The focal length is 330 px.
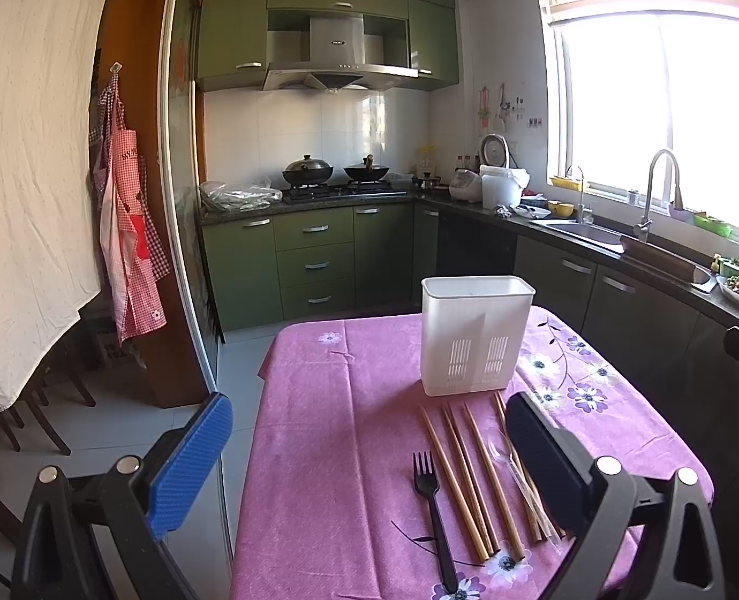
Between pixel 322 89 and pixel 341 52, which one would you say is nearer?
pixel 341 52

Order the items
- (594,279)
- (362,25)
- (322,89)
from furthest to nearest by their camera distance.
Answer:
(322,89) → (362,25) → (594,279)

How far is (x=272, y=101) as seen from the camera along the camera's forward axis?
6.283 feet

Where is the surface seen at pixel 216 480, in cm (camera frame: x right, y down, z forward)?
(-58.0, 68.5, 101.5)

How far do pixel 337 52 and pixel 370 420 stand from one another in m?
2.14

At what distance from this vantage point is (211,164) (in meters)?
1.92

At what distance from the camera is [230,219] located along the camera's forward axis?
5.402ft

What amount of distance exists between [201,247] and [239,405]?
91.2 cm

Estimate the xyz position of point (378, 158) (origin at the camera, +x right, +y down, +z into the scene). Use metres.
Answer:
(0.073, -1.081, 2.358)

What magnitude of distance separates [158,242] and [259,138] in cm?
129.4

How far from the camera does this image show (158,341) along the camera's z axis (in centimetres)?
119.1

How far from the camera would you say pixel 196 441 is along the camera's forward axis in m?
0.09

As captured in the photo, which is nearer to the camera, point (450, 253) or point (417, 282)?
point (450, 253)

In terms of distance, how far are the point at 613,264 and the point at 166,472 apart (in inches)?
44.74

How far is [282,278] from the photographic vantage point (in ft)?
6.22

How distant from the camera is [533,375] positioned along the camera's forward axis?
475 millimetres

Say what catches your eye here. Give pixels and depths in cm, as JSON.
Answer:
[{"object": "black fork", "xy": [433, 516], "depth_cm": 27.4}, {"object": "table", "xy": [318, 490], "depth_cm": 31.0}, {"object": "wooden chopsticks", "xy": [470, 481], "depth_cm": 30.8}, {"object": "white utensil holder", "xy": [476, 337], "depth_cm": 40.6}]

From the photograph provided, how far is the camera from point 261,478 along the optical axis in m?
0.32
